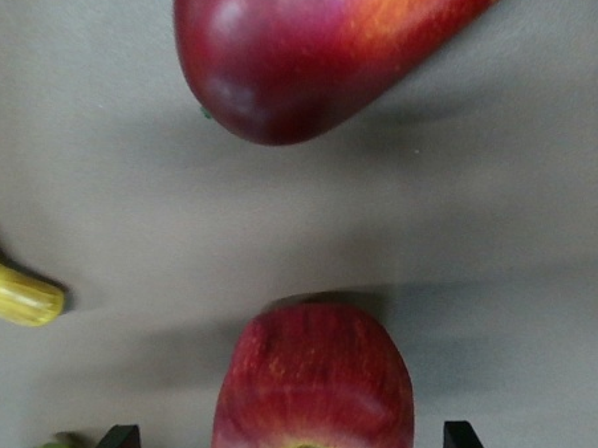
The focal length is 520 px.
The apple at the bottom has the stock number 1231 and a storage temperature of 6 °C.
- Given 10 cm, is the surface at (1, 430) nearer the camera than that?
- No
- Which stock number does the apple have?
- The apple's stock number is 1231.
- What's the camera depth reading for the surface at (344, 48)?
- 10.9 cm
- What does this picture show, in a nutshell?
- It shows a close view of an apple and a few other fruit-like objects lying spread out on a plain surface.
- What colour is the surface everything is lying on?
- The surface is grey.
- how far away is the surface at (112, 224) from the camera in this shot
- 19.1 cm
- Which of the surface at (495, 442) and the apple at pixel (312, 422) is at the greater distance from the camera?
- The surface at (495, 442)
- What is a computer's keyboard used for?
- A keyboard is used to type text and enter commands into a computer.
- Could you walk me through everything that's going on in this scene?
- An apple sits at the bottom of the view, and a smooth, dark red fruit-like object with an orange patch is cut off by the top edge. The rounded end of something yellow pokes in from the left, and a bit of something green shows in the bottom left corner. Two dark tips, probably the gripper's fingers, are visible along the bottom edge.
